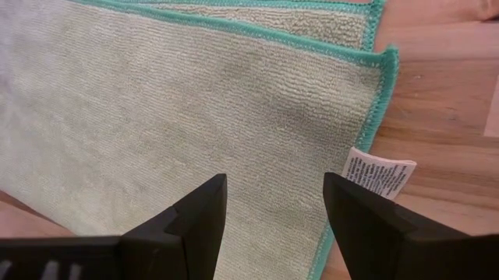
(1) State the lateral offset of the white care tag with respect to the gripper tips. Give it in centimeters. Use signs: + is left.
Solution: -5
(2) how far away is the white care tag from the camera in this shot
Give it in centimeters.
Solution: 12
